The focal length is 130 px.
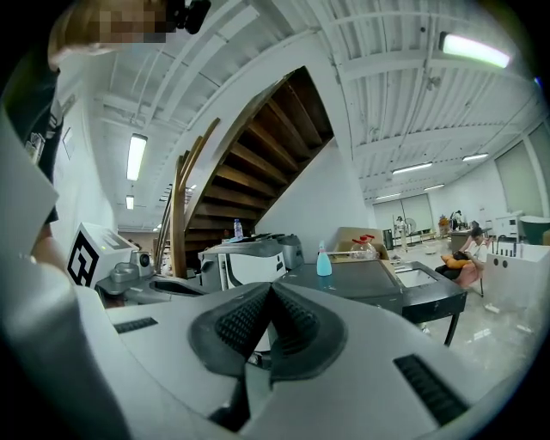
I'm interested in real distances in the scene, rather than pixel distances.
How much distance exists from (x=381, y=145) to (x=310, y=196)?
1867 mm

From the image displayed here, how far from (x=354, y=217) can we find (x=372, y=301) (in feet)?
5.404

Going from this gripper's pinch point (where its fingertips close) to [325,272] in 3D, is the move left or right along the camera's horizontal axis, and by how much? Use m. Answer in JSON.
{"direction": "right", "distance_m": 0.292}

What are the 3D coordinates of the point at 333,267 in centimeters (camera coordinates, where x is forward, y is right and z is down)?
(78.0, 39.2, 33.2)

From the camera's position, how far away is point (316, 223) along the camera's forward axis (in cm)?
193.3

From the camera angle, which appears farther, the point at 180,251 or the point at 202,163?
the point at 202,163

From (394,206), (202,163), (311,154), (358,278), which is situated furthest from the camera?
(394,206)

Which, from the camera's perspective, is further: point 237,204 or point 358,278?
point 237,204

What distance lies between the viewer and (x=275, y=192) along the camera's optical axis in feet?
7.213

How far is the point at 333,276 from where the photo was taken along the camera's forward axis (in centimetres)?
63.1

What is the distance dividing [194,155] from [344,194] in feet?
6.837

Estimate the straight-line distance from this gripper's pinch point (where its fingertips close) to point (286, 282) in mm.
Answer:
621

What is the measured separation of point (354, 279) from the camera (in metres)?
0.525

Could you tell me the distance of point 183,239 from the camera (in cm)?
145.7

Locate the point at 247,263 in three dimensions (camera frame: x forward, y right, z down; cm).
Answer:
(87.2, -18.7, 32.3)

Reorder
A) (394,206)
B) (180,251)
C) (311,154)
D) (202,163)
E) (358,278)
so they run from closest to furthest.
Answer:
1. (358,278)
2. (180,251)
3. (202,163)
4. (311,154)
5. (394,206)

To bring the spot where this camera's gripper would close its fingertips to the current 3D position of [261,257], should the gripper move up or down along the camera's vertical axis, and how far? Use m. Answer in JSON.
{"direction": "down", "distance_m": 0.232}

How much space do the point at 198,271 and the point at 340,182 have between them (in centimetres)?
266.1

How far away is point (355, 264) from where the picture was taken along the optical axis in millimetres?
762

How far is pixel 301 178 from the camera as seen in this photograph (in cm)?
206.0

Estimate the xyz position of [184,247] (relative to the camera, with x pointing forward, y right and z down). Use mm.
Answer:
(1446, -1159, 380)

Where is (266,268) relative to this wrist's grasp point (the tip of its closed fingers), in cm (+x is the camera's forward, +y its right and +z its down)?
(79.3, -4.9, 31.8)

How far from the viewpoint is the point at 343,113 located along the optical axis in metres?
1.192

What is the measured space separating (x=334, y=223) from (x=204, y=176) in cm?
183.5

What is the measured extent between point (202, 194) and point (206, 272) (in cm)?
81.9

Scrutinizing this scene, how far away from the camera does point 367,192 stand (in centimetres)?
482.3

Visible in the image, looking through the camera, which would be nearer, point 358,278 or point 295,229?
point 358,278
